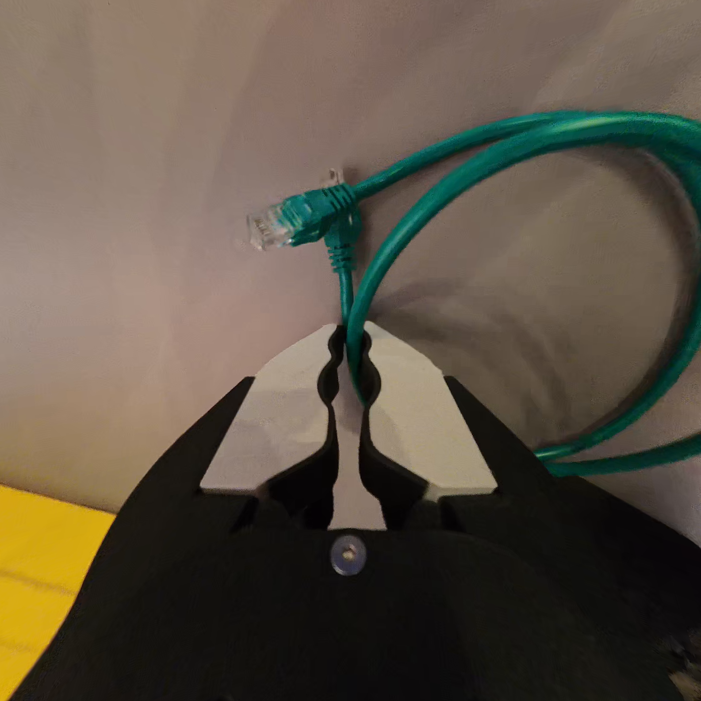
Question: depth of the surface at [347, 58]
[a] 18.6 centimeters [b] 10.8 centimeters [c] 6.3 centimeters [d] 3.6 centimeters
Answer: [b]

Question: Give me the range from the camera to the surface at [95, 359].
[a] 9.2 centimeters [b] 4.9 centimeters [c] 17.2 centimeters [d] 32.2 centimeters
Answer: [c]

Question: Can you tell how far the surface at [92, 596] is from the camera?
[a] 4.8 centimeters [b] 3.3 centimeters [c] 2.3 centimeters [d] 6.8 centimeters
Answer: [a]

